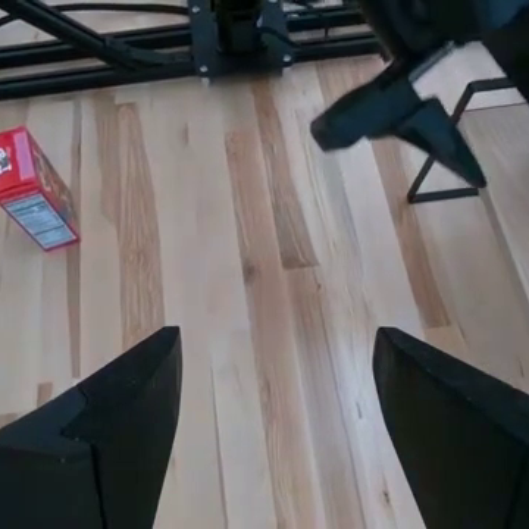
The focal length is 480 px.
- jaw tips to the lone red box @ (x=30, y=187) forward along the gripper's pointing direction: 34 cm.
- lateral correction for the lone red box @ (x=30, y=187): Left.
